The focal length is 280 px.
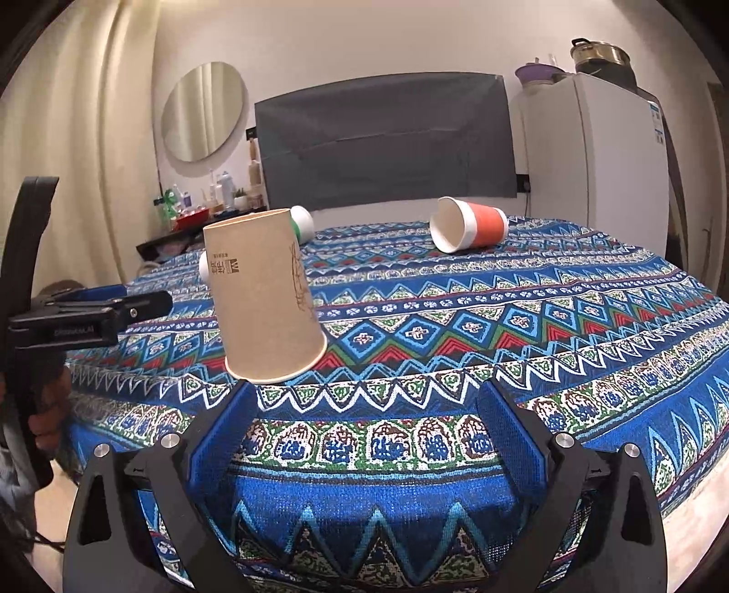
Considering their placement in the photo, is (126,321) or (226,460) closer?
(226,460)

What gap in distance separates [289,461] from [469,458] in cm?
6.9

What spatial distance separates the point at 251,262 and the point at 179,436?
0.288ft

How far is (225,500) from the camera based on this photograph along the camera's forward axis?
76 millimetres

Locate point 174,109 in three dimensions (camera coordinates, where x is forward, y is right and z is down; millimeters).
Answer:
(1031, -1083, -1112)

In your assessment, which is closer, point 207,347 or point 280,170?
point 207,347

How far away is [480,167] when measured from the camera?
3.493 feet

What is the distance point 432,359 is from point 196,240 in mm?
1270

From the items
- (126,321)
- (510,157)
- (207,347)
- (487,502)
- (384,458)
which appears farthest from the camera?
(510,157)

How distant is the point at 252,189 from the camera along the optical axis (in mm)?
1207

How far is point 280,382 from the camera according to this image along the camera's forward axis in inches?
5.79

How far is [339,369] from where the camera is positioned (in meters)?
0.153

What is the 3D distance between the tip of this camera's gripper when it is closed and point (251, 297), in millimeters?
70

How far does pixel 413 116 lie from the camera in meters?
1.007

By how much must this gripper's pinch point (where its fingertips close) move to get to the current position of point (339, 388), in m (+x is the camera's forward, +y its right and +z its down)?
(0.009, -0.013, 0.006)

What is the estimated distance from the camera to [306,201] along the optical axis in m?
1.215

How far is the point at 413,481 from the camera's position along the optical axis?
0.273 ft

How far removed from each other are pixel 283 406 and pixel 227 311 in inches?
2.27

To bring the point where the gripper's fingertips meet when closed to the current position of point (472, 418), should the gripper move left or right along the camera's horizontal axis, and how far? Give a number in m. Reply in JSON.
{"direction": "right", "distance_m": 0.045}

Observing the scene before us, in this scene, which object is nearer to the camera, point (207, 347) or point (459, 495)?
point (459, 495)

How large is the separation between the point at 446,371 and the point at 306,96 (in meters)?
1.347

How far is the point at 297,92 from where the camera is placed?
100.3 cm

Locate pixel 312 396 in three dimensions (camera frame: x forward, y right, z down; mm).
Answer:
(134, -26, 46)

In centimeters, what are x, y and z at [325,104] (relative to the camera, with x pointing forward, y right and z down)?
(101.9, -16.9, -89.0)

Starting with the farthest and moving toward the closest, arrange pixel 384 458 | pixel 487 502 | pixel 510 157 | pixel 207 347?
pixel 510 157, pixel 207 347, pixel 384 458, pixel 487 502

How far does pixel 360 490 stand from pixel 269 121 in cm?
142.6

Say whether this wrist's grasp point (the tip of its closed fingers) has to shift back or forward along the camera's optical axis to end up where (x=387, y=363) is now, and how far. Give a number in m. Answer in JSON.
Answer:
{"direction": "forward", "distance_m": 0.024}
